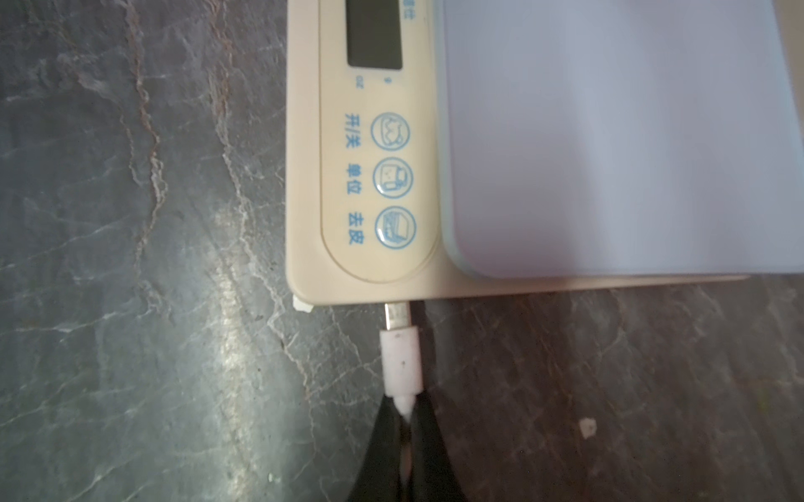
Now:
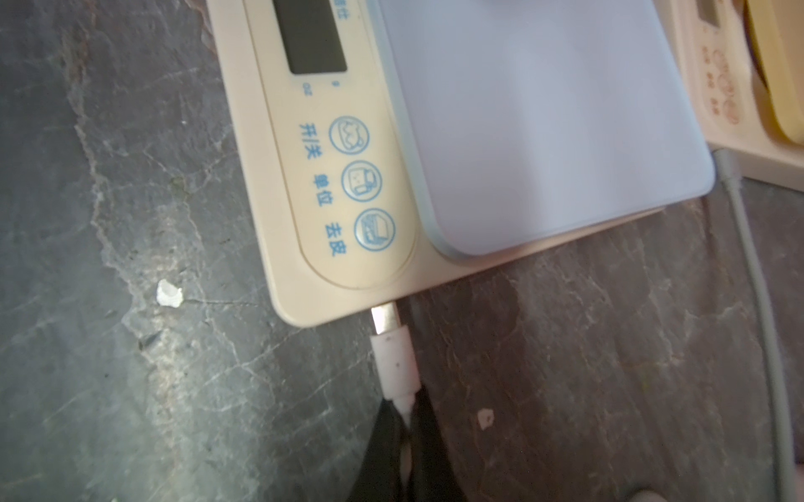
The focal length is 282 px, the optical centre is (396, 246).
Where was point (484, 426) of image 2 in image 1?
[586, 435]
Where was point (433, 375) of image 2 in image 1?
[534, 382]
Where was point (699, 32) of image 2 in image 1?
out of view
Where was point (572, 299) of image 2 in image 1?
[678, 310]
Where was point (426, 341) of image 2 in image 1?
[528, 349]
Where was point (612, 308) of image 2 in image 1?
[723, 321]
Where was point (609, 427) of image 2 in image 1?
[721, 446]
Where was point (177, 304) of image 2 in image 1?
[309, 309]
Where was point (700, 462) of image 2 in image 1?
out of view
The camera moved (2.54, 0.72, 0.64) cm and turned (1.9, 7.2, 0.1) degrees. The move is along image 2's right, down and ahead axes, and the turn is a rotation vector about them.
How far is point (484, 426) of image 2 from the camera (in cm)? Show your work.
In image 1: (586, 435)
Lens distortion: small, but non-square pixels can throw off triangulation
Depth by eye ≈ 10.7 cm
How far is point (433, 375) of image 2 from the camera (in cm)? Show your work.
In image 1: (534, 382)
Lens distortion: small, but non-square pixels can throw off triangulation
Depth by eye ≈ 10.4 cm
